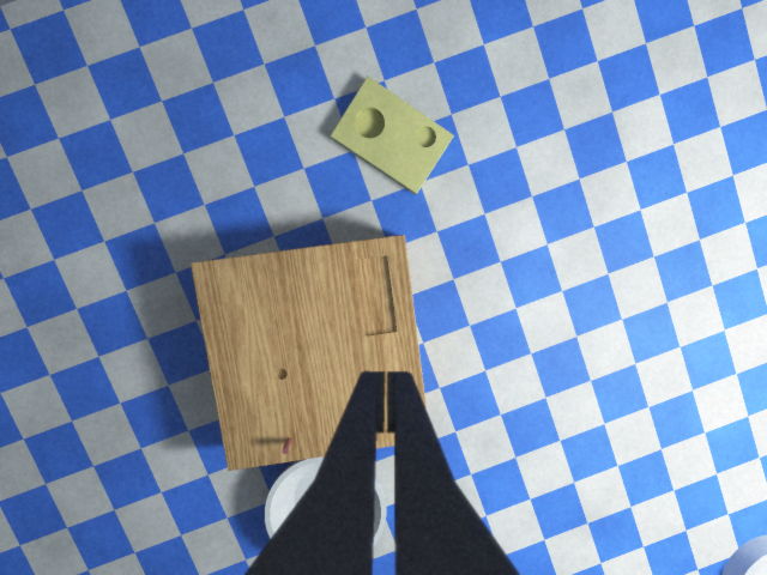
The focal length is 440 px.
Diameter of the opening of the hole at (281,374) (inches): 0.3
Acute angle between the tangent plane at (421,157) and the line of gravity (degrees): 90
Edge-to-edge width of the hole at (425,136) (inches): 0.6
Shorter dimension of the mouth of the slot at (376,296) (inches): 0.9
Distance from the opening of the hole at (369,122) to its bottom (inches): 0.3
